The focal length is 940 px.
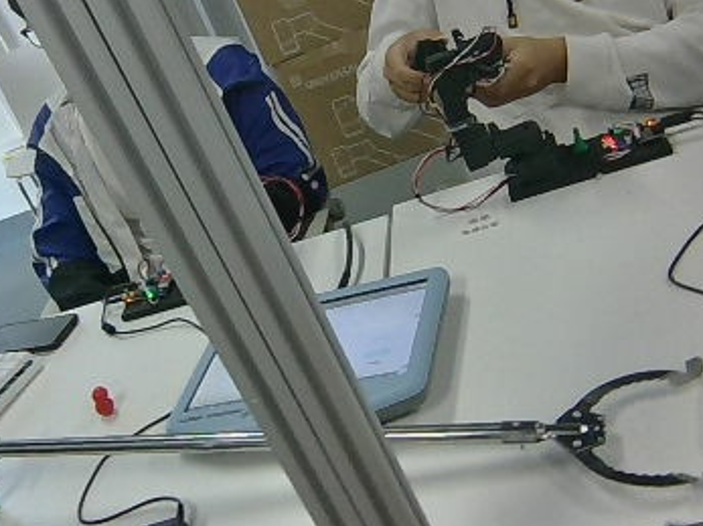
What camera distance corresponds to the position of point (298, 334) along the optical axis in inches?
20.64

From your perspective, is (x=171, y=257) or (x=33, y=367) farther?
(x=33, y=367)

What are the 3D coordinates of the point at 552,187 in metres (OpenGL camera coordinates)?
(0.245, 0.093, -1.156)

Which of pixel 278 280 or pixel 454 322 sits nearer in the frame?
pixel 278 280

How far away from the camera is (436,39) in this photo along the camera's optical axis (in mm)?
1331

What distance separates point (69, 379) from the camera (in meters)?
1.216

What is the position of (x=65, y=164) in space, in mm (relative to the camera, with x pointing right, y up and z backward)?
(-508, 174, -1638)

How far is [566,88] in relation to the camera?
52.57 inches

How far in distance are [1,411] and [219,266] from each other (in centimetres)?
82.0

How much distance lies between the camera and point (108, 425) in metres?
1.087

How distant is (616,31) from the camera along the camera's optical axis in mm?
1382

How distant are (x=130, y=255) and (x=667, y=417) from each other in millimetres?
1093

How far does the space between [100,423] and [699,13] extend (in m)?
1.017

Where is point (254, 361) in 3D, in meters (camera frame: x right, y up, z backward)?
(-0.055, -0.056, -0.534)

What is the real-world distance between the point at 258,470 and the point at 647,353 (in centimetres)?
38.2

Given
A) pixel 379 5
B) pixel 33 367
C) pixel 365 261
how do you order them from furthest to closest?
pixel 379 5, pixel 33 367, pixel 365 261

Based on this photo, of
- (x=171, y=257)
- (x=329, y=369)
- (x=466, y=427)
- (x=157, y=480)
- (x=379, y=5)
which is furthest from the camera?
(x=379, y=5)

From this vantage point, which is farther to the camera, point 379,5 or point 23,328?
point 379,5

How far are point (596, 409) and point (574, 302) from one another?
160mm

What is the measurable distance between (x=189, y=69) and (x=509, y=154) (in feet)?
2.492

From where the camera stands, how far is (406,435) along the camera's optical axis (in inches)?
33.35

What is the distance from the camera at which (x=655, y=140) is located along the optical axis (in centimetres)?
113.2

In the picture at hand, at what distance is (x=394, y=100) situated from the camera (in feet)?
4.973
